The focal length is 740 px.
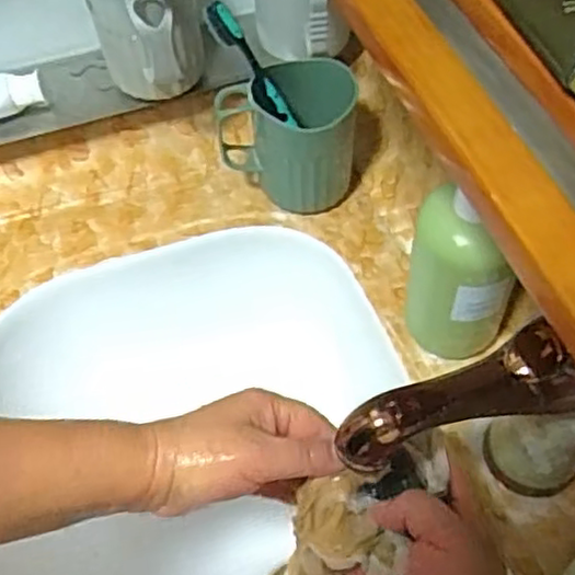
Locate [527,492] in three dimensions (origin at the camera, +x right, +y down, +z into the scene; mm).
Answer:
(164, 140, 498)

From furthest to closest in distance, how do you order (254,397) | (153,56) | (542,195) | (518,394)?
1. (153,56)
2. (254,397)
3. (518,394)
4. (542,195)

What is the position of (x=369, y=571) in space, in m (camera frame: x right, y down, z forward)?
(0.044, 0.151, 0.389)

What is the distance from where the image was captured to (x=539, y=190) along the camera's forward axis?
280mm

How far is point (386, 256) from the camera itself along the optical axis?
0.62 metres

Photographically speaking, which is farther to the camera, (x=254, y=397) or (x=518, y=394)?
(x=254, y=397)

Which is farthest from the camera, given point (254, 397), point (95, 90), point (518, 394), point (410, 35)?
point (95, 90)

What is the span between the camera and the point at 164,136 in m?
0.69

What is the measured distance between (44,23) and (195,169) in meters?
0.18

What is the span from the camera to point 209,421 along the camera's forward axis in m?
0.40

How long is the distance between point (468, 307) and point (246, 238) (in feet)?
0.76

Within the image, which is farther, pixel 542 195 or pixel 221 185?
pixel 221 185

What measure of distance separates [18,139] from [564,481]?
1.713ft

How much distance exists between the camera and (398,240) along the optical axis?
0.62m

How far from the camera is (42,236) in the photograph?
65.3 cm

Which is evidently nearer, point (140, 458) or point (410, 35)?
point (410, 35)

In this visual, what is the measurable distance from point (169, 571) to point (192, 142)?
382 millimetres

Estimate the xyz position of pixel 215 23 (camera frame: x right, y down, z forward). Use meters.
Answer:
(-0.055, -0.201, 0.574)

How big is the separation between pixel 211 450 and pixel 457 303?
7.67 inches

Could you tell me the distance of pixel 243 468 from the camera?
1.275 ft

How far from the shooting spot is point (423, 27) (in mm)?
335

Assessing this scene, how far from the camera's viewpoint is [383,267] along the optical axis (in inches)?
24.30
